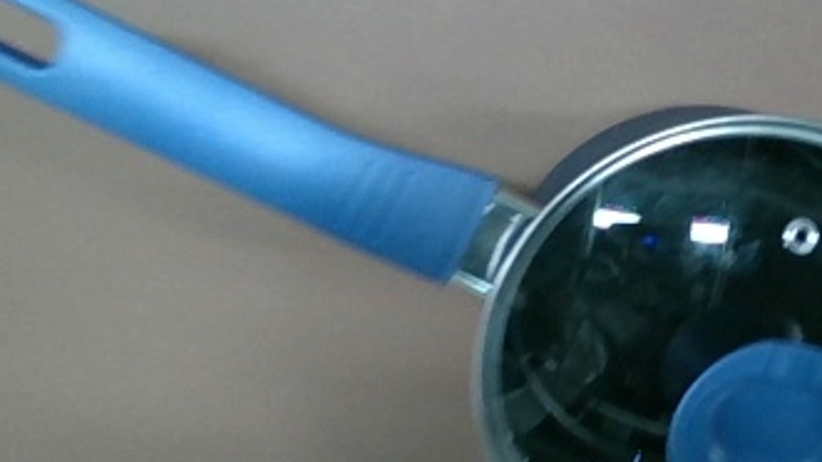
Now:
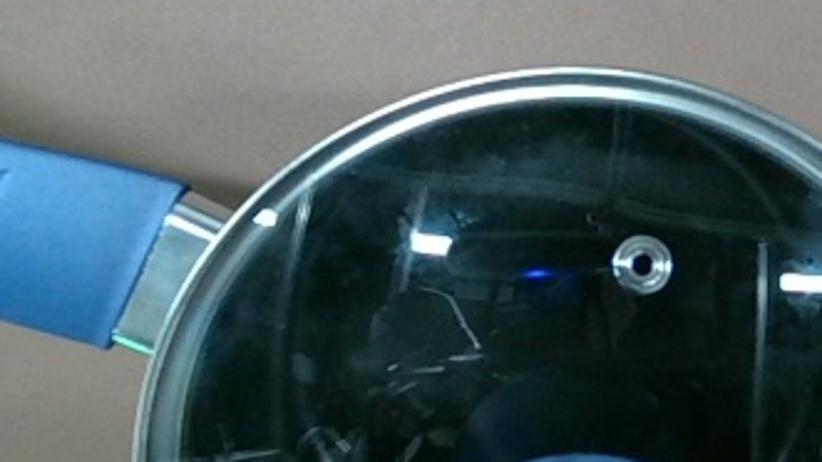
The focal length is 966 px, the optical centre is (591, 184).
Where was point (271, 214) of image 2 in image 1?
[572, 201]
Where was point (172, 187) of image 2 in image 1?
[493, 183]
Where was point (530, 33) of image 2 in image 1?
[685, 74]
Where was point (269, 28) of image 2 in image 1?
[507, 68]
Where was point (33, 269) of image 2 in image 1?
[421, 231]
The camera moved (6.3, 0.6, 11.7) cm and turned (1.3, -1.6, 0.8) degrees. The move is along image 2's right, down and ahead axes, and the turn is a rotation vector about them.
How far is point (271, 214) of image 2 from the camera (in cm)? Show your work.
Match in image 1: (572, 201)
Lens distortion: small
With the camera's turn undone = (572, 201) rotated by (-1.3, 1.6, -0.8) degrees = (599, 223)
Parallax in x = 599 - 271 = 328 px
Pixels from centre = 599 - 591 = 8 px
Depth = (focal length × move right - pixels from centre × move ahead) / parallax = (966 × 6.3 - 8 × 11.7) / 328 = (6085.8 - 93.6) / 328 = 5992.2 / 328 = 18.3 cm
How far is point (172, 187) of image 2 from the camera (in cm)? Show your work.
Match in image 1: (493, 183)
Lens distortion: small
With the camera's turn undone = (493, 183) rotated by (-1.3, 1.6, -0.8) degrees = (520, 206)
Parallax in x = 520 - 172 = 348 px
Pixels from centre = 520 - 591 = -71 px
Depth = (focal length × move right - pixels from centre × move ahead) / parallax = (966 × 6.3 - (-71) × 11.7) / 348 = (6085.8 - (-830.7)) / 348 = 6916.5 / 348 = 19.9 cm
